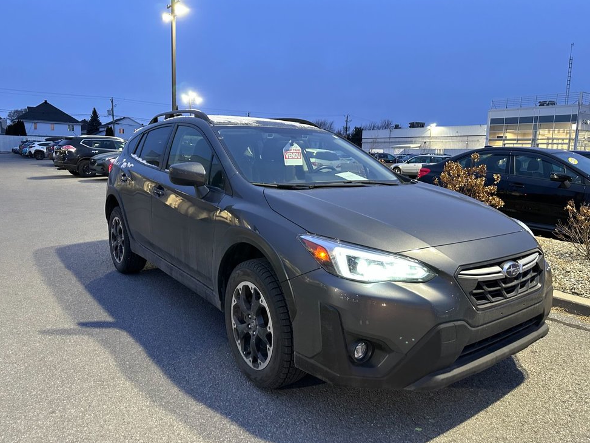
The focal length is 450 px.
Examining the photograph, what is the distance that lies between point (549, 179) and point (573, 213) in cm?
105

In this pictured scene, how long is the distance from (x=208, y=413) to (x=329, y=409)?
2.34 feet

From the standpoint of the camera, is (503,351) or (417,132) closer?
(503,351)

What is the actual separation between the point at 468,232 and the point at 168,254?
2544 millimetres

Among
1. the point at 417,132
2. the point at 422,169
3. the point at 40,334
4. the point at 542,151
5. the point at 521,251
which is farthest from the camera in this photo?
the point at 417,132

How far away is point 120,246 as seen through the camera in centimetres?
526

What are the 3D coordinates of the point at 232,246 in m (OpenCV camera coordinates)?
(-0.42, 0.17, 3.05)

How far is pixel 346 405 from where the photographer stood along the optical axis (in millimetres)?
2755

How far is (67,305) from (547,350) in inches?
166

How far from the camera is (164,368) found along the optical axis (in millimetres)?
3169

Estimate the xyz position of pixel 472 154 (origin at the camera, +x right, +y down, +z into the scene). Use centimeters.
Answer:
(317, -119, 799)

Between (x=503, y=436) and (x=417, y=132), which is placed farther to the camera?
(x=417, y=132)

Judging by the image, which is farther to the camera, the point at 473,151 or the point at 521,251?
the point at 473,151

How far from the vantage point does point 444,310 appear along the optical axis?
229 centimetres

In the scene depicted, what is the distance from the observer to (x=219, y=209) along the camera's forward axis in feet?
10.6

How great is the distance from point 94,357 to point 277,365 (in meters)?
1.50

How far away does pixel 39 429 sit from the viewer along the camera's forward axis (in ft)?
8.14

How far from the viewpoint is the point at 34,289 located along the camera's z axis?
15.6 ft

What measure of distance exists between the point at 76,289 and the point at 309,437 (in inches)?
132

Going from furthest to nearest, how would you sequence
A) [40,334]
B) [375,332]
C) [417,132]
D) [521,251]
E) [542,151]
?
[417,132], [542,151], [40,334], [521,251], [375,332]

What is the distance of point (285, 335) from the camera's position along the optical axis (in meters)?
2.59

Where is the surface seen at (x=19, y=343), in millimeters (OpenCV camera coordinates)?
(-2130, 940, 3513)

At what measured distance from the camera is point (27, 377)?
9.89ft
